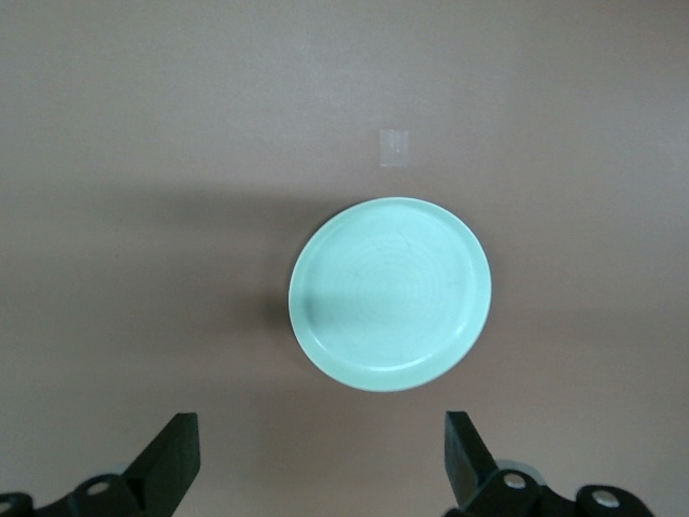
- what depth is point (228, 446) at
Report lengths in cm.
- Roughly 41.3 cm.
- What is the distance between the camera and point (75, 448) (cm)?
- The camera is 39.3 cm from point (75, 448).
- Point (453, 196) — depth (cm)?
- Somewhere near 37.1 cm.
